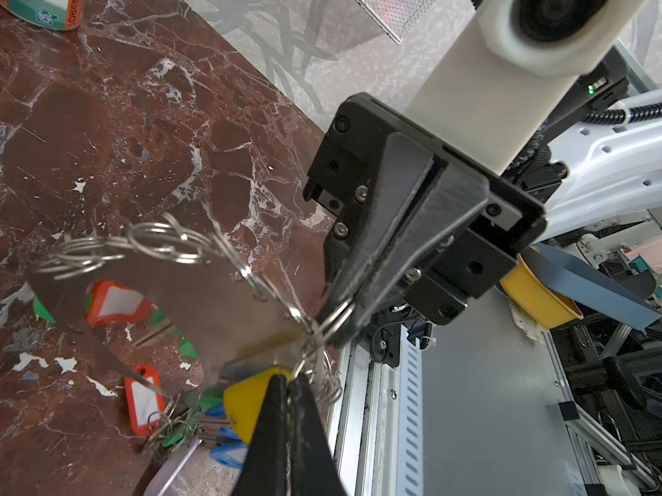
Your fingertips get to the yellow-tagged keys at 247,403 if you move the hand 1.2 cm left, 0.9 cm down and 0.4 cm forward.
